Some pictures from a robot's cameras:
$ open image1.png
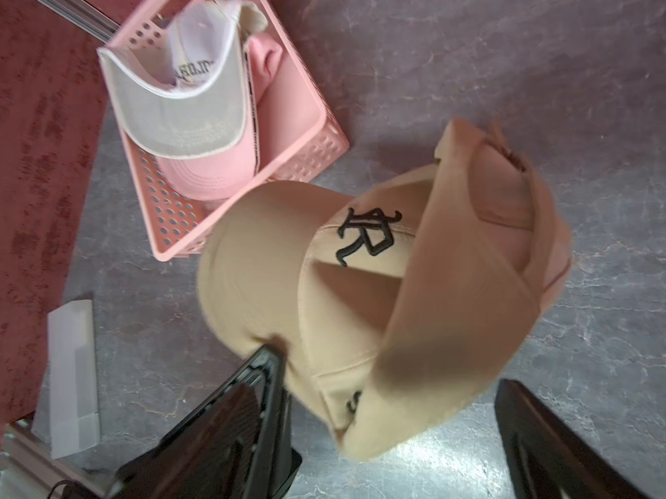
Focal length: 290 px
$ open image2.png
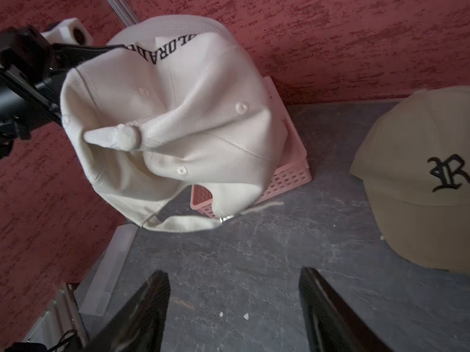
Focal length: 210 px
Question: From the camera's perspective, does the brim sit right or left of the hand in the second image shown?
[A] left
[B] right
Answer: B

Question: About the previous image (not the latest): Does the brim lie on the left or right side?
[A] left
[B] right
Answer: A

